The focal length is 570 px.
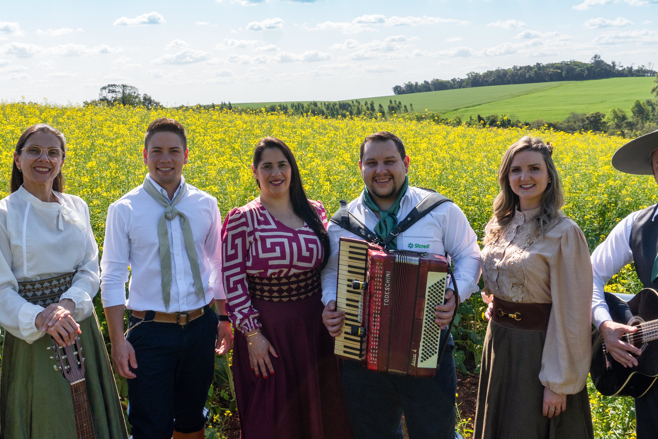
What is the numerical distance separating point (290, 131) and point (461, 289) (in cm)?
1182

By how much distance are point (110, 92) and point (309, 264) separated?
19810 millimetres

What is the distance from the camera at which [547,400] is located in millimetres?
3068

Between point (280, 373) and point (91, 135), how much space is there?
10523 mm

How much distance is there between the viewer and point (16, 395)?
301 cm

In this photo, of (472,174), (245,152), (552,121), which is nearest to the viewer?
(472,174)

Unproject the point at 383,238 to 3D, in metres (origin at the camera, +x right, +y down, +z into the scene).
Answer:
(0.31, 0.11, 3.36)

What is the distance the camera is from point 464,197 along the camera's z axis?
7952 mm

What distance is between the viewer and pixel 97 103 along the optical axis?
61.4 ft

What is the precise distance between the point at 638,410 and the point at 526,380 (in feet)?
2.55

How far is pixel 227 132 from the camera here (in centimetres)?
1350

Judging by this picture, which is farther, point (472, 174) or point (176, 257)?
point (472, 174)

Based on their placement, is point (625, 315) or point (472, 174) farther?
point (472, 174)

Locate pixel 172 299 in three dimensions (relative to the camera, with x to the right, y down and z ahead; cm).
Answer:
(-94, 47, 339)

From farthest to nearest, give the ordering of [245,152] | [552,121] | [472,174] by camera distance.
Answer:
[552,121] → [245,152] → [472,174]

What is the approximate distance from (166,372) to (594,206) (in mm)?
7392

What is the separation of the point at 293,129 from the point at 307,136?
3.36 feet

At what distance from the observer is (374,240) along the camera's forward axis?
11.1 ft

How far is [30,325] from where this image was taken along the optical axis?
285 centimetres

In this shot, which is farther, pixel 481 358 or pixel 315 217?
pixel 481 358

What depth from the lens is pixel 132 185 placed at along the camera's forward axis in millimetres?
6858

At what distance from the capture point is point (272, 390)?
345 cm

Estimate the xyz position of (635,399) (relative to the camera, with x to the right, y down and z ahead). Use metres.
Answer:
(1.90, 1.12, 3.73)
